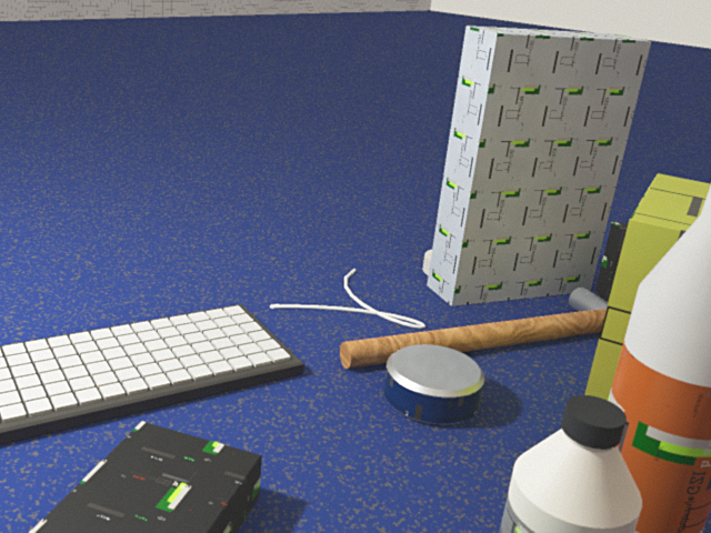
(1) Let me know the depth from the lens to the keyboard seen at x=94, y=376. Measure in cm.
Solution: 62.5
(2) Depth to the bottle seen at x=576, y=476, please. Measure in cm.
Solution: 39.2
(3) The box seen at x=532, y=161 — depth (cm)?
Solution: 83.1
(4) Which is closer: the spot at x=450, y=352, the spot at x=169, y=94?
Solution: spot at x=450, y=352
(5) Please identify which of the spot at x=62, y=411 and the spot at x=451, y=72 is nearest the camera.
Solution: spot at x=62, y=411
